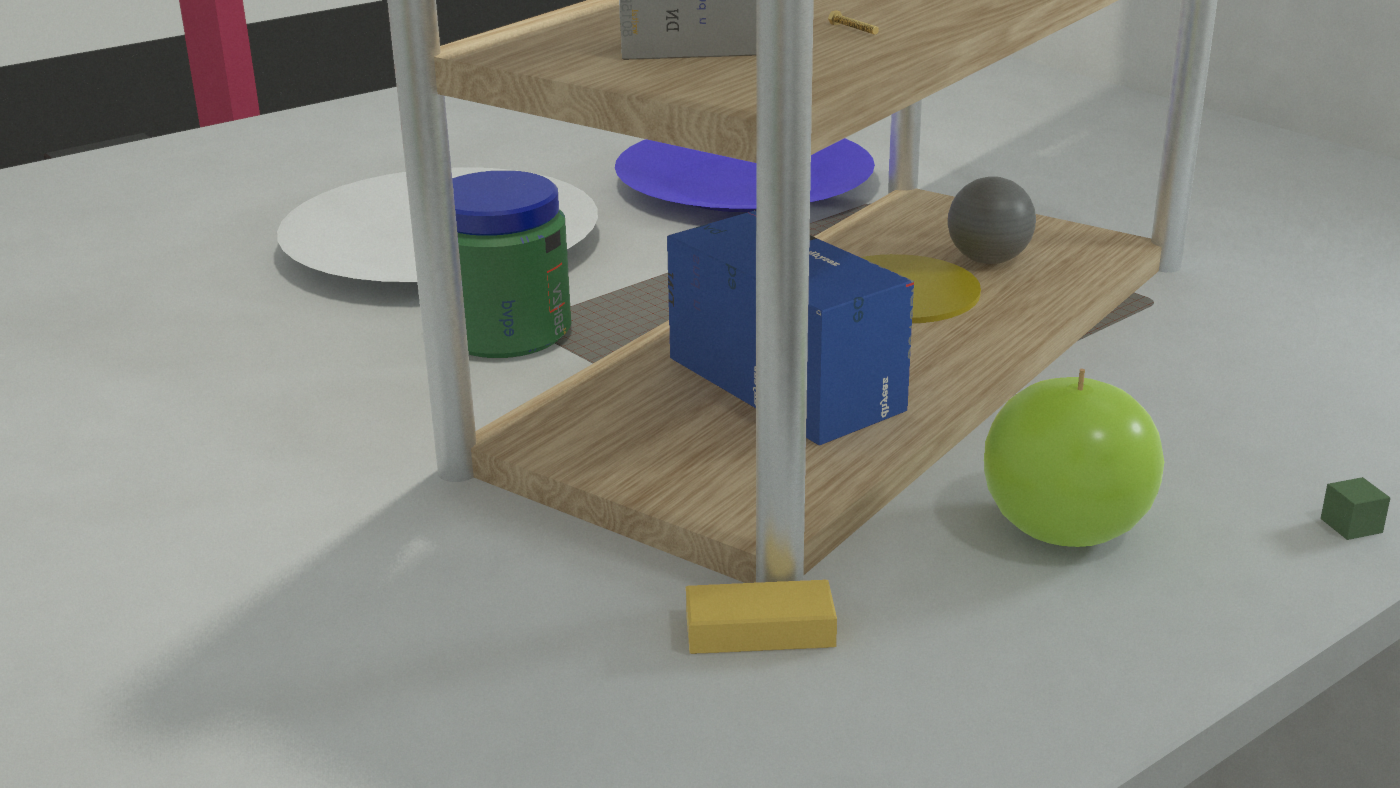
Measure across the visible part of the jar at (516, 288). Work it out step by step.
Actual size: about 11.5 cm
Edges: (506, 170), (523, 355)
Size in the image = sqrt((523 - 506)^2 + (355 - 170)^2) = 186 px
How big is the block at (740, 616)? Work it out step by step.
Actual size: about 6.5 cm
Edges: (687, 619), (835, 613)
Size in the image = sqrt((835 - 687)^2 + (619 - 613)^2) = 148 px
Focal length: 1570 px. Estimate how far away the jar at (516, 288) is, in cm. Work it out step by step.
Depth = focal length * actual size / size in the image = 1570 * 11.5 / 186 = 97.1 cm
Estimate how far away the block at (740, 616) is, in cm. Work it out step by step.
Depth = focal length * actual size / size in the image = 1570 * 6.5 / 148 = 69.0 cm
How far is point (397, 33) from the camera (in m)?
0.716
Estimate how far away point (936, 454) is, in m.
0.831
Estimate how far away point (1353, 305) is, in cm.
100.4
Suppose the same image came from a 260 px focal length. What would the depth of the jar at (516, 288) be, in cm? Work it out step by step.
Depth = focal length * actual size / size in the image = 260 * 11.5 / 186 = 16.1 cm
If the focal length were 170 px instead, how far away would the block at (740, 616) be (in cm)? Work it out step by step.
Depth = focal length * actual size / size in the image = 170 * 6.5 / 148 = 7.5 cm
